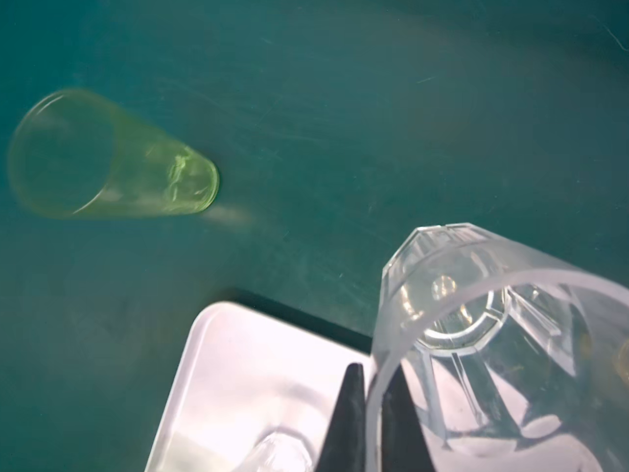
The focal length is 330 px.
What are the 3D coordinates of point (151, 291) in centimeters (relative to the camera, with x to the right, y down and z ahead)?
(-16.8, 5.1, 38.4)

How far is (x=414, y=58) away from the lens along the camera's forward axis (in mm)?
319

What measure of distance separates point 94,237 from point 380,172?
32.2cm

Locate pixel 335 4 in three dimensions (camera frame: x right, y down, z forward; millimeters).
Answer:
(23, -241, 343)

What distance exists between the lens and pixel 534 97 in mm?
288

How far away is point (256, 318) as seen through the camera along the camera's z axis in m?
0.350

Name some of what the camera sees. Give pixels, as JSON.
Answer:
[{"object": "short clear faceted glass", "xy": [500, 352]}]

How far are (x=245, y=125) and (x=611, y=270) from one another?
0.383 m

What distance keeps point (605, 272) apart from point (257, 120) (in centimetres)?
37.0

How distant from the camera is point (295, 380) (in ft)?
1.109

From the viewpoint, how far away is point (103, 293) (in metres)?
0.398

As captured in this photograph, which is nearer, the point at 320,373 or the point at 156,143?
the point at 156,143

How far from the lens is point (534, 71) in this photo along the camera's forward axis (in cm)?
28.8

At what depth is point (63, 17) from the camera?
43.2cm

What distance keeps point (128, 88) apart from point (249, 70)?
0.484 feet

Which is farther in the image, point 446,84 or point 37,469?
point 37,469

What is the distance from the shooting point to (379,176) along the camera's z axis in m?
0.325

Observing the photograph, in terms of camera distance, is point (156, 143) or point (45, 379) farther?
point (45, 379)
